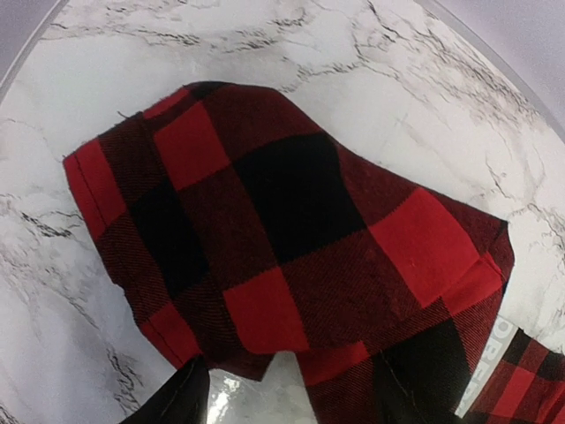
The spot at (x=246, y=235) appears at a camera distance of 10.3cm.
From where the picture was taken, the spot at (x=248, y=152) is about 10.6cm away.
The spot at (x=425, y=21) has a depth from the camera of 13.9cm.
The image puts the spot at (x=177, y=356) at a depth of 10.5cm.
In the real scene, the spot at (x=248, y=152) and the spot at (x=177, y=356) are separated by 8.5cm, point to point.
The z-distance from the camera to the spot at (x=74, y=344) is 10.3cm.
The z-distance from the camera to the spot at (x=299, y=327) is 9.9cm.
